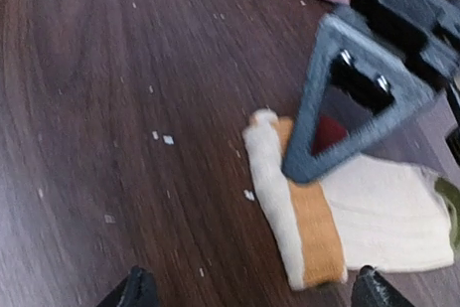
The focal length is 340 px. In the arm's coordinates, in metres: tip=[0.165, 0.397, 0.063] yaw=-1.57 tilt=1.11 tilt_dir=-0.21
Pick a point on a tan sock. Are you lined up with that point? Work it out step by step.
Tan sock: pixel (389, 217)
Going straight down, the gripper lands at: (206, 299)
Error right in the picture: about 0.117 m
Error up in the picture: about 0.049 m
Picture right, in the arm's axes = (cos(yaw), sin(yaw)) = (cos(-1.57), sin(-1.57)) = (0.001, -1.000)
Picture up, in the arm's axes = (-sin(yaw), cos(yaw)) = (1.000, 0.001)
Move = error right * picture right + error up * picture up = 0.117 * (0.001, -1.000) + 0.049 * (1.000, 0.001) = (0.049, -0.117) m
Target = tip + move = (0.165, 0.397) + (0.049, -0.117) = (0.214, 0.280) m
Distance to move = sqrt(0.049^2 + (-0.117)^2) = 0.127 m
Lined up (within 0.02 m)? 0.127 >= 0.02, so no
